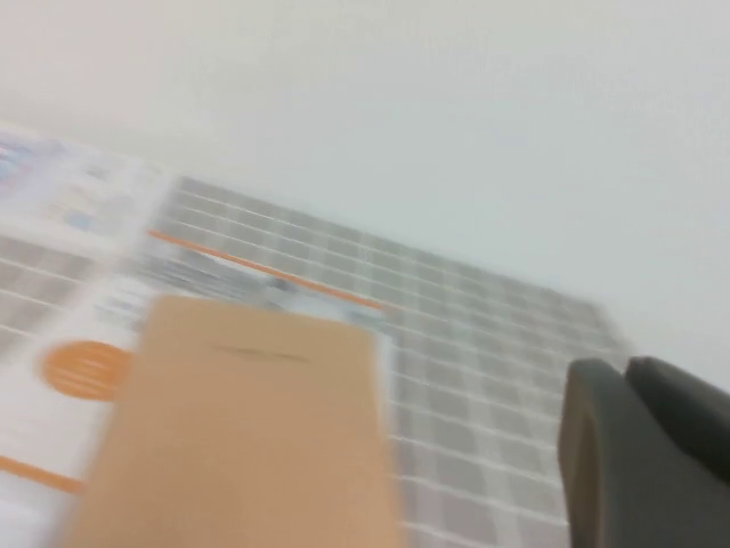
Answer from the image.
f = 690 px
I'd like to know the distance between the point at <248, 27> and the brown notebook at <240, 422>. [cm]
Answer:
42.9 centimetres.
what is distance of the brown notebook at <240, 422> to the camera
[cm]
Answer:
34.1 centimetres.
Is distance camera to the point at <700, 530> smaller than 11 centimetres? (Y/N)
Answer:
Y.
